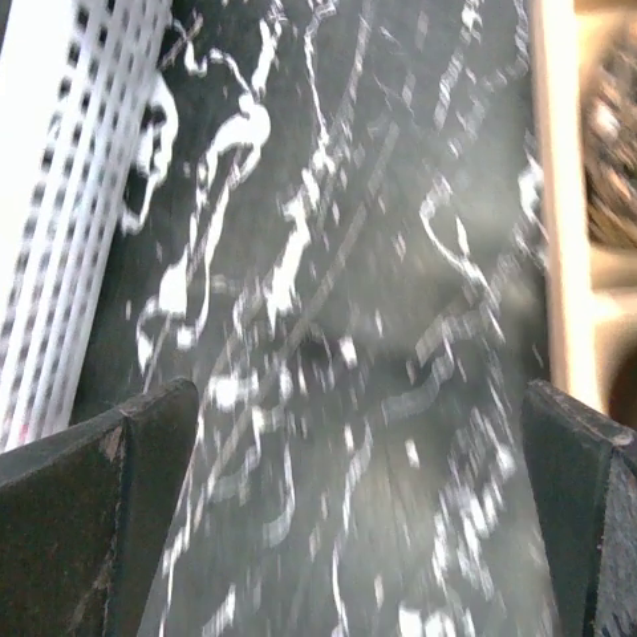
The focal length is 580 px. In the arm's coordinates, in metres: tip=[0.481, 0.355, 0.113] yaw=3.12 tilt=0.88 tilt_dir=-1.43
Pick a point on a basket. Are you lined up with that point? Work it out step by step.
Basket: pixel (77, 63)
Going straight down, the gripper lands at: (402, 365)
Error right in the picture ≈ -0.086 m
Error up in the picture ≈ 0.094 m
Picture right, in the arm's axes = (cos(yaw), sin(yaw)) = (cos(3.12), sin(3.12)) = (-1.000, 0.022)
Picture up, in the arm's axes = (-sin(yaw), cos(yaw)) = (-0.022, -1.000)
Move = error right × picture right + error up × picture up = -0.086 × (-1.000, 0.022) + 0.094 × (-0.022, -1.000) = (0.084, -0.096) m
Target = tip + move = (0.481, 0.355) + (0.084, -0.096) = (0.565, 0.259) m
Length of the move = √(0.084² + (-0.096)²) = 0.128 m
Lined up (within 0.02 m)? 0.128 ≥ 0.02, so no
